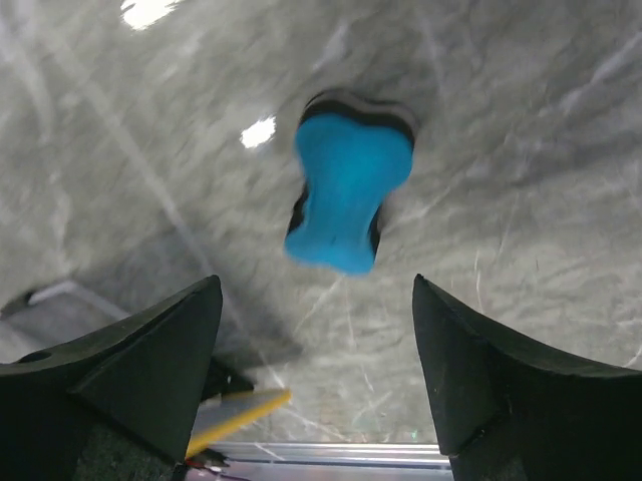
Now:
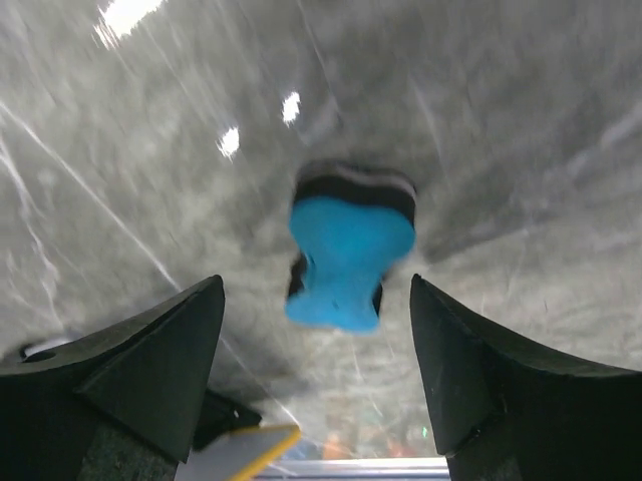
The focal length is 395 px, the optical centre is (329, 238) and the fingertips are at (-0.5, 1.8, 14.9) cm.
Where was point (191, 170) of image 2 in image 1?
[205, 97]
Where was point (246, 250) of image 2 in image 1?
[252, 186]
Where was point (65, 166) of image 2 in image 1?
[89, 89]
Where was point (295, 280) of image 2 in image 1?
[296, 214]
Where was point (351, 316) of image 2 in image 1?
[348, 254]
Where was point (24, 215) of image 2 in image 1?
[42, 144]
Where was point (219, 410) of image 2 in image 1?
[213, 374]
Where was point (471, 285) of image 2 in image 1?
[466, 237]
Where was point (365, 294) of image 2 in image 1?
[363, 226]
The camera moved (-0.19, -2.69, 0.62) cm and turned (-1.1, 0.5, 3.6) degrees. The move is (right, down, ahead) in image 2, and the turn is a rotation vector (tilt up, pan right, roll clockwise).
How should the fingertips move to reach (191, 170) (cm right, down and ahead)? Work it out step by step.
In image 1: (205, 97)
Lens distortion: small
Corrected for the turn = (205, 97) rotated by (1.1, -0.5, -3.6) degrees = (191, 96)
Disparity in y = 96 - 170 = -74 px
Pixels from centre = 96 - 238 = -142 px
Depth = (focal length * move down - pixels from centre * move ahead) / disparity = (395 * (-2.69) - (-142) * 0.62) / (-74) = (-1062.55 - (-88.04)) / (-74) = -974.51 / (-74) = 13.2 cm
Right of the camera = (x - centre x) * depth / focal length = (191 - 329) * 13.2 / 395 = -4.6 cm
Down from the camera = (y - centre y) * depth / focal length = (170 - 238) * 13.2 / 395 = -2.3 cm
From the fingertips = (right, down, depth) - fingertips = (-4.6, -2.3, 13.2) - (-0.5, 1.8, 14.9) = (-4.1, -4.1, -1.7) cm
Between the fingers? no
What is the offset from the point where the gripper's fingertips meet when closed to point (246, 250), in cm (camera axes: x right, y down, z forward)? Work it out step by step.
In image 1: (252, 186)
Lens distortion: small
Corrected for the turn = (252, 186) rotated by (1.1, -0.5, -3.6) degrees = (245, 183)
Disparity in y = 183 - 250 = -67 px
Pixels from centre = 183 - 238 = -55 px
Depth = (focal length * move down - pixels from centre * move ahead) / disparity = (395 * (-2.69) - (-55) * 0.62) / (-67) = (-1062.55 - (-34.1)) / (-67) = -1028.45 / (-67) = 15.4 cm
Right of the camera = (x - centre x) * depth / focal length = (246 - 329) * 15.4 / 395 = -3.2 cm
Down from the camera = (y - centre y) * depth / focal length = (250 - 238) * 15.4 / 395 = 0.5 cm
From the fingertips = (right, down, depth) - fingertips = (-3.2, 0.5, 15.4) - (-0.5, 1.8, 14.9) = (-2.7, -1.3, 0.5) cm
Between the fingers? maybe
